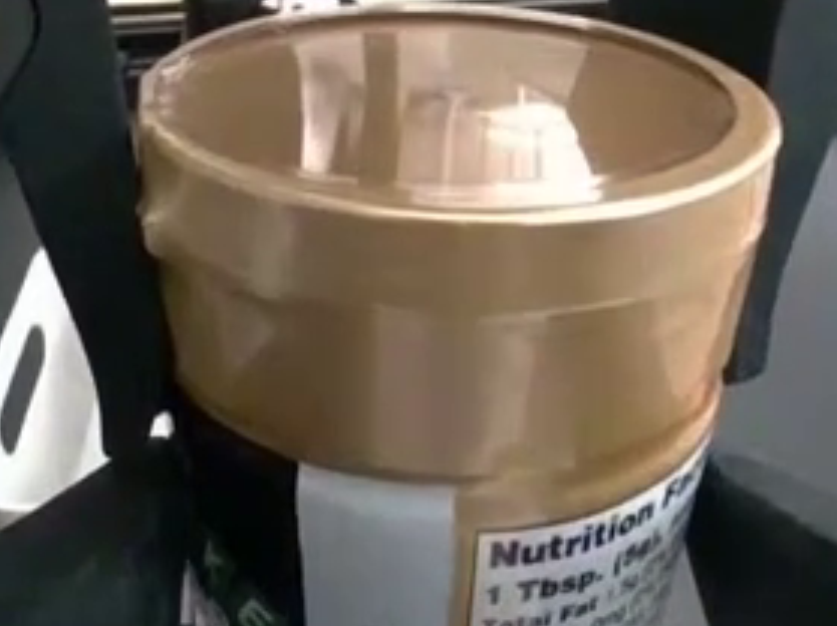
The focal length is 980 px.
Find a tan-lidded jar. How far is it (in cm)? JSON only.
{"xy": [371, 266], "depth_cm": 7.1}
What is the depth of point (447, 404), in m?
0.075
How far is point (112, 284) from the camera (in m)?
0.096
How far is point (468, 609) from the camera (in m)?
0.083
